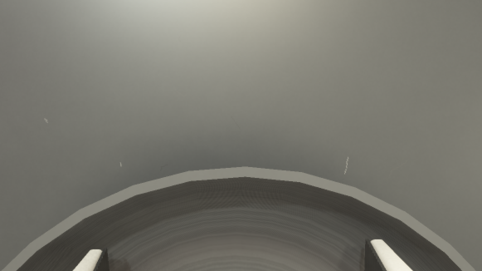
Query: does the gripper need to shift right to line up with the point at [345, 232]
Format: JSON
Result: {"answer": true}
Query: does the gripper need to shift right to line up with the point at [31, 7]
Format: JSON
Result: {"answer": false}
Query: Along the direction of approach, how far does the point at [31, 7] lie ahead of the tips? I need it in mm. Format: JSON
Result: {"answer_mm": 53}
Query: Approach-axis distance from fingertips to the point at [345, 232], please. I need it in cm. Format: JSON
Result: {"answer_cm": 1.3}
